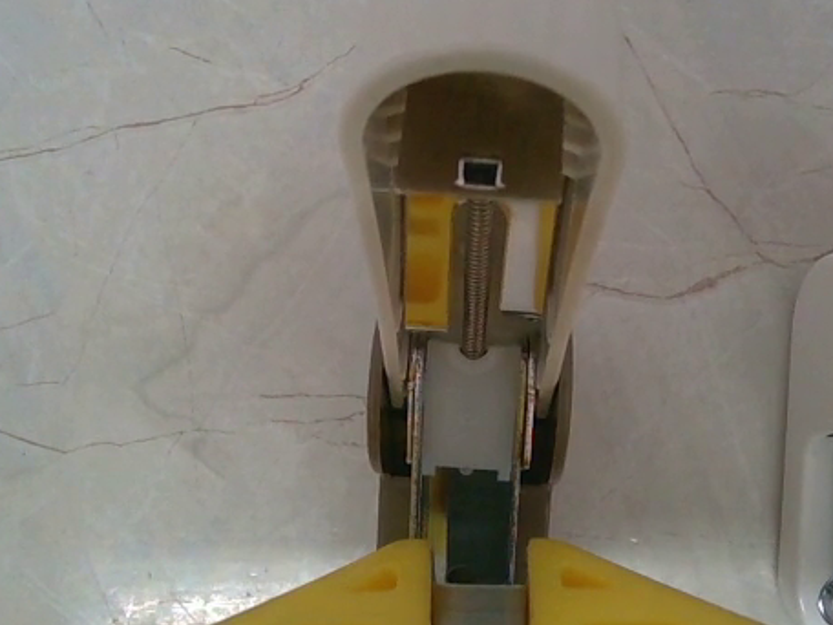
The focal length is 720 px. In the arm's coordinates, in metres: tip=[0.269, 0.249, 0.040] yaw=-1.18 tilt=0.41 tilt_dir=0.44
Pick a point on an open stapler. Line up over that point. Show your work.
Open stapler: pixel (474, 265)
Where the gripper would land: (476, 583)
Offset right in the image ≈ 0.001 m
Offset up in the image ≈ 0.041 m
Image right, in the arm's axes = (cos(yaw), sin(yaw)) = (cos(-1.18), sin(-1.18)) = (0.381, -0.925)
Image up, in the arm's axes = (-sin(yaw), cos(yaw)) = (0.925, 0.381)
Move = offset right * image right + offset up * image up = 0.001 * (0.381, -0.925) + 0.041 * (0.925, 0.381) = (0.038, 0.015) m
Goal = tip + move = (0.269, 0.249) + (0.038, 0.015) = (0.307, 0.264) m
Distance to move = sqrt(0.038^2 + 0.015^2) = 0.041 m
Lined up already (within 0.02 m)? 0.041 >= 0.02, so no
